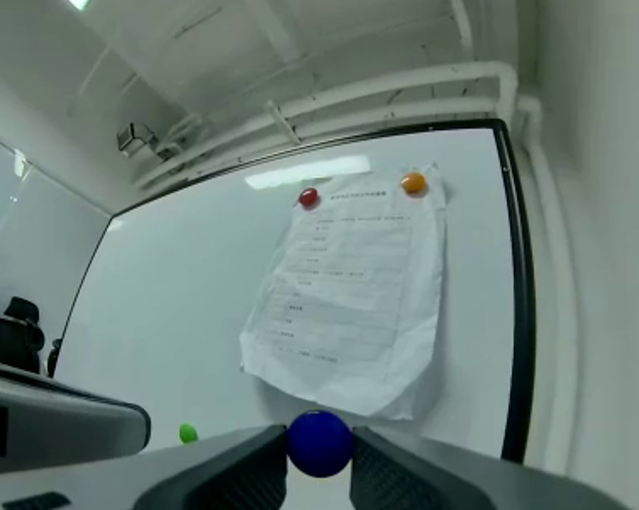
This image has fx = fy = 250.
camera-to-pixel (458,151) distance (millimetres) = 310
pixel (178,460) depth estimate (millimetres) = 54
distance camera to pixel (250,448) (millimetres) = 72
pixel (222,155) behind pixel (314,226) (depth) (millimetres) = 1663
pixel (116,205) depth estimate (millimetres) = 2356
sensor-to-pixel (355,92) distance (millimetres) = 1355
